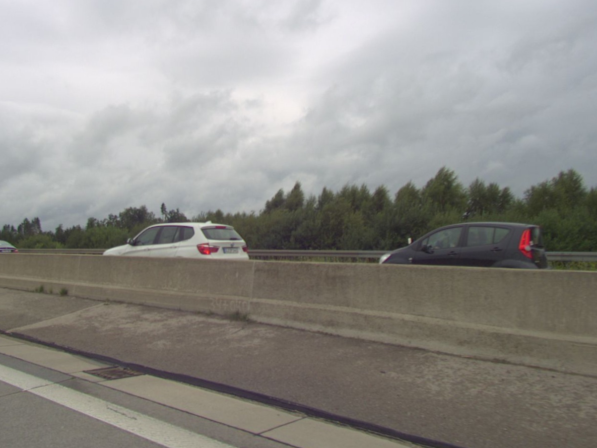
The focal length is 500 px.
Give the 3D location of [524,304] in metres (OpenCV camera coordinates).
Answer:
(2.28, 0.80, 5.52)

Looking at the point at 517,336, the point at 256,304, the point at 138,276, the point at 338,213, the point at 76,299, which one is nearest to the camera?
the point at 517,336

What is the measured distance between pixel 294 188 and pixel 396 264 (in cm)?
6242

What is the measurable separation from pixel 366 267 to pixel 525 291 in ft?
5.81

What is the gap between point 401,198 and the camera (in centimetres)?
5452

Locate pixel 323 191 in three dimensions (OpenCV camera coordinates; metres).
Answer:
(3.18, -4.28, 68.75)

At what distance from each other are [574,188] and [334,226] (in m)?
22.8

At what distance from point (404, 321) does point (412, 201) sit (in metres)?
49.1

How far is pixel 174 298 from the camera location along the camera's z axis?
28.0 ft

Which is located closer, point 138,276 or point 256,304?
point 256,304

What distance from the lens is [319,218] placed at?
54.4 meters

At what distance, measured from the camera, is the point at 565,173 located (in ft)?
175

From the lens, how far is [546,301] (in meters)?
5.41

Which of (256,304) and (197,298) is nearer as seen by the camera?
(256,304)

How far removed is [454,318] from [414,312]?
18.2 inches

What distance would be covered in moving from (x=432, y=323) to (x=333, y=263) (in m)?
1.55

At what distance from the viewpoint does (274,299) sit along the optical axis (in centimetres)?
737

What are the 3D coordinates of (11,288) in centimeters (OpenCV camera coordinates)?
(-731, 160, 1192)

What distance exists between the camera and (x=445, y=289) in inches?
235

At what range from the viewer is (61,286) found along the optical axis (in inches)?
420

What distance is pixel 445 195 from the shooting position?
5543 cm

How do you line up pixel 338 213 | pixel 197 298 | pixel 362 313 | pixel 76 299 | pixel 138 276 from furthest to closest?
pixel 338 213
pixel 76 299
pixel 138 276
pixel 197 298
pixel 362 313

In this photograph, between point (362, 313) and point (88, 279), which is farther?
point (88, 279)
